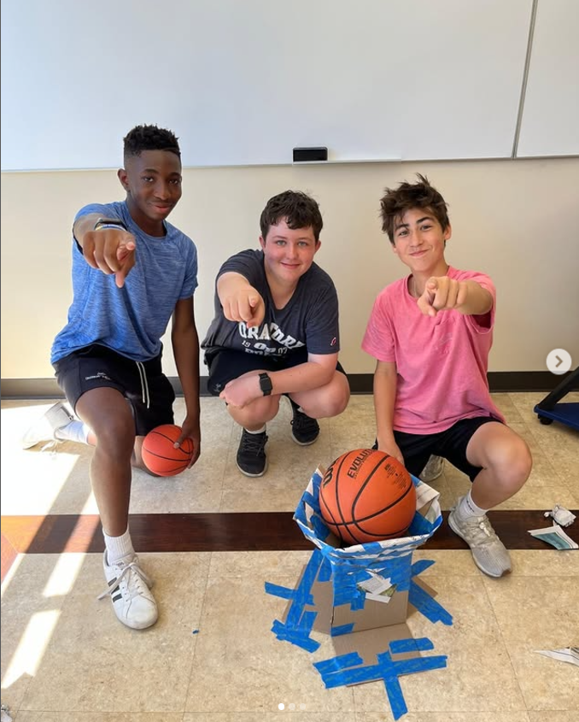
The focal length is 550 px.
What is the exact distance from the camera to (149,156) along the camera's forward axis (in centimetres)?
167

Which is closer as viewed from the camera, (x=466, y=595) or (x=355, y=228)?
(x=466, y=595)

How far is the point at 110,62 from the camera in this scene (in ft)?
6.72

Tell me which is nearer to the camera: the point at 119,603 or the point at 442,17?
the point at 119,603

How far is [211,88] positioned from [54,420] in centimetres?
143

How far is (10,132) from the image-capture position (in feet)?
7.13

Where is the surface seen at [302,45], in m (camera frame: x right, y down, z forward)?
(0.05, -1.15, 2.00)

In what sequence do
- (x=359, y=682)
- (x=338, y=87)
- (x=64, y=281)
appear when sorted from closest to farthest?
(x=359, y=682), (x=338, y=87), (x=64, y=281)

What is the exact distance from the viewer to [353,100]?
2084mm

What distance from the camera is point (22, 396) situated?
8.77 ft

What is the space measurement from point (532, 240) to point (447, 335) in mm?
925

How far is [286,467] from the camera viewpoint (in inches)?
83.4

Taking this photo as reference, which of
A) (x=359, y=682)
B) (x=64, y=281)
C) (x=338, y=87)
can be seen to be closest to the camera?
(x=359, y=682)

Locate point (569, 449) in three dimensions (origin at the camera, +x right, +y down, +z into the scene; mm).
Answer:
(1106, 351, 2172)

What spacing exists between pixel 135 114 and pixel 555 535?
212 centimetres

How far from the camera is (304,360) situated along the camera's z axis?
201 centimetres

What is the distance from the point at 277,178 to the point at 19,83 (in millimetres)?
1044

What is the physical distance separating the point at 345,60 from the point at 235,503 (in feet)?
5.45

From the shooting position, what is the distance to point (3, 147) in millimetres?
2186

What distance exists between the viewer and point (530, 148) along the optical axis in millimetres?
2152

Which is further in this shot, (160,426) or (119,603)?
(160,426)

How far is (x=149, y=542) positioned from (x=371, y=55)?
1.88 meters

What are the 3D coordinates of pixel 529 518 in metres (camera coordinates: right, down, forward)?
(0.81, 0.53, 1.85)
